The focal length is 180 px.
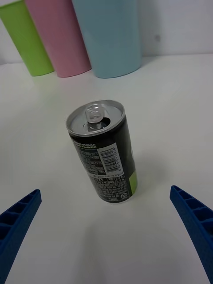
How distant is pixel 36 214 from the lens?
0.21 m

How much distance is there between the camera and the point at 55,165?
26.8 centimetres

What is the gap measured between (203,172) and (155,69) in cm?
35.4

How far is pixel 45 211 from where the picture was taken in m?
0.21

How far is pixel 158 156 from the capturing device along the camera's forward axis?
0.774 ft

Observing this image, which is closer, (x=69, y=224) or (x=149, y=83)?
(x=69, y=224)

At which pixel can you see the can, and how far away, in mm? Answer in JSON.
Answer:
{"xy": [106, 151], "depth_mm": 144}

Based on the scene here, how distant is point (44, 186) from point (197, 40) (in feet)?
1.71

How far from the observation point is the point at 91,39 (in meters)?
0.44

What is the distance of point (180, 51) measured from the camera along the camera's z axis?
0.50 metres

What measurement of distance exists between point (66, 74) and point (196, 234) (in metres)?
0.58

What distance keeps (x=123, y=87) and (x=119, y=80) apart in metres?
0.05

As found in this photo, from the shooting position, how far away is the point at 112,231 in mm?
175

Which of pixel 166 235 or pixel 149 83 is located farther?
pixel 149 83

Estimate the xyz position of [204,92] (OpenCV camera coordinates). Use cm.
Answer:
(19.0, -9.8, 32.9)

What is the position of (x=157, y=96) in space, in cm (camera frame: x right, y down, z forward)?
(10.7, -9.6, 35.5)

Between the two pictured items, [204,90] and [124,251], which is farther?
[204,90]

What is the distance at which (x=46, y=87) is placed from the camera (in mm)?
553
